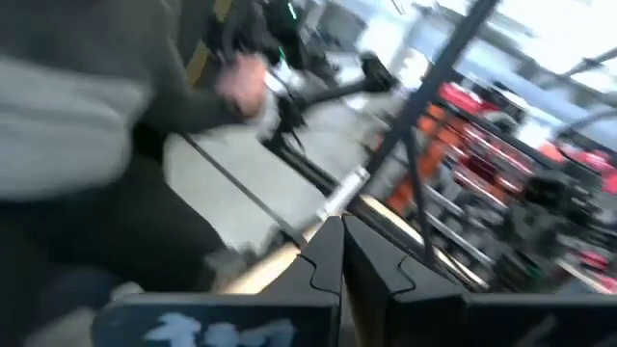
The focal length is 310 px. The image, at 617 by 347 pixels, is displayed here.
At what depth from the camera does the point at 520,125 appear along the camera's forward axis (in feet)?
6.024

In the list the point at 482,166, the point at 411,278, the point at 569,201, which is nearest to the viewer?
the point at 411,278

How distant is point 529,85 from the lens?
127.94 inches

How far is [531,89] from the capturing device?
3.248 m

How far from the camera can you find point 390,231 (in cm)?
66.7

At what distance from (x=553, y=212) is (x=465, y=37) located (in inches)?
12.79

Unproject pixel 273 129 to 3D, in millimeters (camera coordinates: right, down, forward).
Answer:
(-87, -106, 747)

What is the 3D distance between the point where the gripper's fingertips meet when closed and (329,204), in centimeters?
52.0

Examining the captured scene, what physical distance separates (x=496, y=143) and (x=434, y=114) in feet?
1.826

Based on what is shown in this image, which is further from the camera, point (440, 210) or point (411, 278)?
point (440, 210)

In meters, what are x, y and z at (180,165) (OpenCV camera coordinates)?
(-0.754, -0.051, 1.813)

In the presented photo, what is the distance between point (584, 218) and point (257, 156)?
7.160 feet

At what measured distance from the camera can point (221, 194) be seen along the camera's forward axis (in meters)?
1.778

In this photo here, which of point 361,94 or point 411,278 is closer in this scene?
point 411,278

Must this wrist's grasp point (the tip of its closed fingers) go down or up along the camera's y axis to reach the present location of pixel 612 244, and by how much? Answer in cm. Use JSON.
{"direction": "down", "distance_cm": 7.0}

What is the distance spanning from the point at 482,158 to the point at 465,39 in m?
1.595

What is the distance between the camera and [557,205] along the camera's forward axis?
423 millimetres

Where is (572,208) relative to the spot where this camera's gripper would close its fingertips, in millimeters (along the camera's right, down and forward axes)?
(347, 29, 309)

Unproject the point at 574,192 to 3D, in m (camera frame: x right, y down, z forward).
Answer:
(0.365, 0.025, 0.423)

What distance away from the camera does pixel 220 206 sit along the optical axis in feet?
5.503

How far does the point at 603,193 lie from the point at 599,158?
5.648 feet

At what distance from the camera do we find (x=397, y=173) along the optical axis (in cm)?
245.6

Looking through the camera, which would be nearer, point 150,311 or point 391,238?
point 150,311

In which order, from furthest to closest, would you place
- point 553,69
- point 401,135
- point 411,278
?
point 553,69 → point 401,135 → point 411,278

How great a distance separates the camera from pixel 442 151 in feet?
7.069

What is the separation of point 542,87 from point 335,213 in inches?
144.65

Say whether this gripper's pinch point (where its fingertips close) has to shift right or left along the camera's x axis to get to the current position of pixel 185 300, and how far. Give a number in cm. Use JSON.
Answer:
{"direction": "left", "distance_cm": 2.4}
